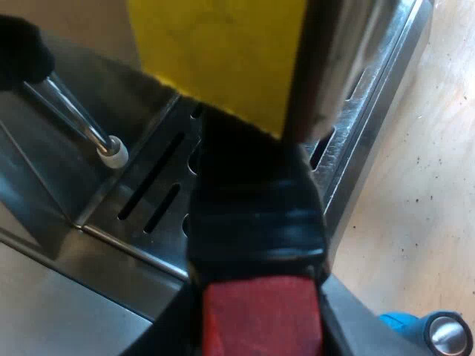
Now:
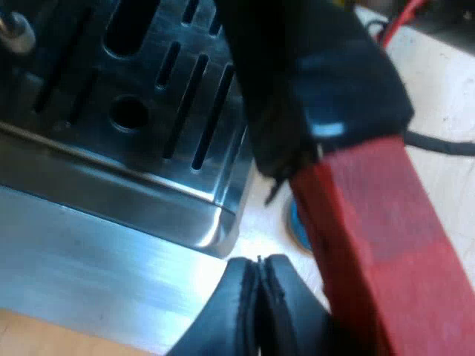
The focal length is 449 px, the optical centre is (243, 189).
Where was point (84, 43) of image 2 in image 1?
[172, 163]
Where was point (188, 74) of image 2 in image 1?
hidden
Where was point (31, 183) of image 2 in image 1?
[104, 283]
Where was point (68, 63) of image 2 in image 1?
[156, 179]
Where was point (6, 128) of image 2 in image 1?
[93, 232]
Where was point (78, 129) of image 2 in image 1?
[153, 236]
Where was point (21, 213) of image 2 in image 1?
[90, 310]
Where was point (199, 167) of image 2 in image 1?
hidden
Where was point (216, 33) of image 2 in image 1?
hidden
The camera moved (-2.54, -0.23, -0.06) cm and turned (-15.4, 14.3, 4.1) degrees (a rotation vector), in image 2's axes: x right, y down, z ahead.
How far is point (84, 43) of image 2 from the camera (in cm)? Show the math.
Same point in image 1: (172, 163)
Lens distortion: small
Without the rotation = (172, 163) rotated by (15.4, -14.3, -4.1) degrees = (35, 40)
Shift in x = 35 - 84 = -49 px
Pixels from centre = 35 - 243 = -208 px
Depth = (focal length * move right - pixels from centre * move ahead) / shift = (449 * (-2.54) - (-208) * (-0.06)) / (-49) = (-1140.46 - 12.48) / (-49) = -1152.94 / (-49) = 23.5 cm
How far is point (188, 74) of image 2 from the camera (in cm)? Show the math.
Same point in image 1: hidden, so can't triangulate
Estimated depth: about 23.9 cm
